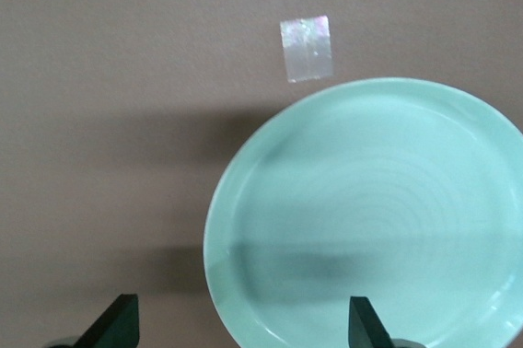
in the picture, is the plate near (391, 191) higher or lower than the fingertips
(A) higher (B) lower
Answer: A
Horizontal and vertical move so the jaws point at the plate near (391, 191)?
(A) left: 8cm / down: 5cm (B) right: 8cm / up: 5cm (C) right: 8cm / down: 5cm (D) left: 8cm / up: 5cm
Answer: B
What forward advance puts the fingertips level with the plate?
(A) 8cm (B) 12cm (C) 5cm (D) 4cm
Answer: D
